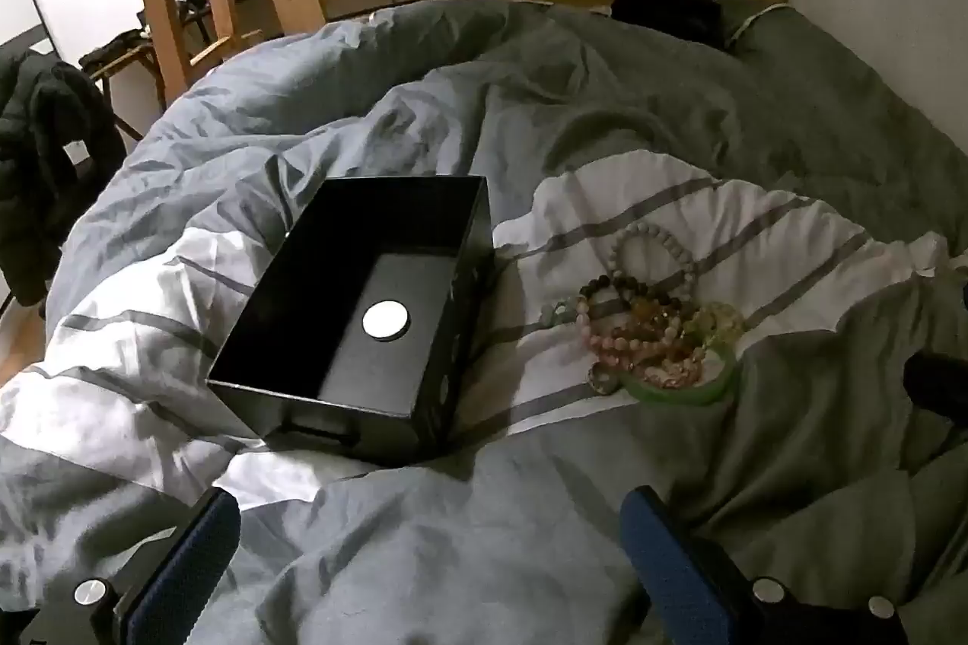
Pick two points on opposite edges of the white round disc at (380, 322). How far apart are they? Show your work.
True size ≈ 3.2 cm
Opposite edges: (363, 328), (408, 313)
Size in the image = √((408 - 363)² + (328 - 313)²) = 47 px
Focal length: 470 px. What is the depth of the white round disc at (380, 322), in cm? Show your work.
Depth = focal length · true size / size in the image = 470 · 3.2 / 47 = 32.0 cm
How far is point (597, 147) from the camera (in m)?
0.312
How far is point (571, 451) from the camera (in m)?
0.209
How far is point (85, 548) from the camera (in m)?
0.160
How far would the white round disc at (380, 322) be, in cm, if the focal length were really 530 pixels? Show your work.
Depth = focal length · true size / size in the image = 530 · 3.2 / 47 = 36.1 cm
